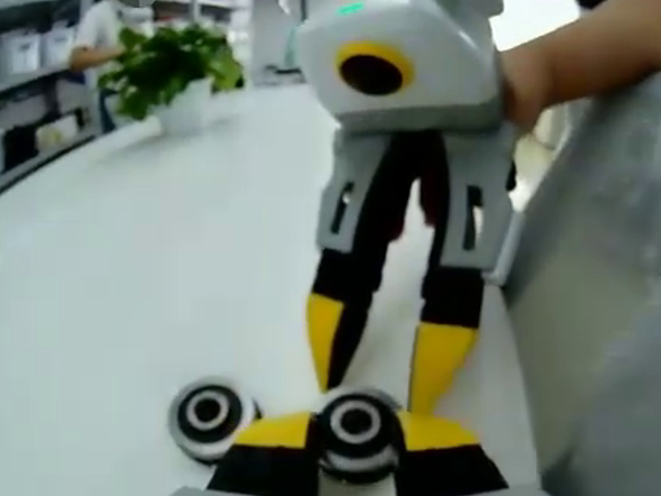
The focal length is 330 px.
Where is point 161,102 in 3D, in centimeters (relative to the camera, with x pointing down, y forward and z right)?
(-33.1, 63.0, -38.5)

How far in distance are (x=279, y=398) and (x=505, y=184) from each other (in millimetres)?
141

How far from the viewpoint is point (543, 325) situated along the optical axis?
182 mm

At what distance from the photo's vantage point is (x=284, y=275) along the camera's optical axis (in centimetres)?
23.7

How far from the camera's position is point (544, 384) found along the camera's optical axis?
15.0cm

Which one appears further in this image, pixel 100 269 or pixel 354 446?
pixel 100 269

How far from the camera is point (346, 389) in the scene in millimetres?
137

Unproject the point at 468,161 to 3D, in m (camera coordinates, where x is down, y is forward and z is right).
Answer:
(-0.035, 0.123, 0.055)

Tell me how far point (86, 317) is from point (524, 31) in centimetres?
564.7

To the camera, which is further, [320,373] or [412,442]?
[320,373]

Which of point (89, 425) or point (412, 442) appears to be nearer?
point (412, 442)

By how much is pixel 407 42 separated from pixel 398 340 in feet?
0.492

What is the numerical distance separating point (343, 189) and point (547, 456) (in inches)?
6.80

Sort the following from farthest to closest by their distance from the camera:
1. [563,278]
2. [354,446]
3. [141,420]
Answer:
[563,278] → [141,420] → [354,446]

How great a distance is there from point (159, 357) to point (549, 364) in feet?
0.772

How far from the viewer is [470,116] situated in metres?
0.114

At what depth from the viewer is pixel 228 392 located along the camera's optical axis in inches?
5.29

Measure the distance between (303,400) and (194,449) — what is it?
0.060 meters

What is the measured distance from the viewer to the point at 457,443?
0.249 feet

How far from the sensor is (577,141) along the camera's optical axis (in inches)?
7.24

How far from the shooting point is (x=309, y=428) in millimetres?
95

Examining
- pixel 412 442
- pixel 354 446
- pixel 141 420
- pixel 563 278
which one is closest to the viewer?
pixel 412 442

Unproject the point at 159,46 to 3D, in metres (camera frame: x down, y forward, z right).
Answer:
(-0.451, 0.568, -0.386)
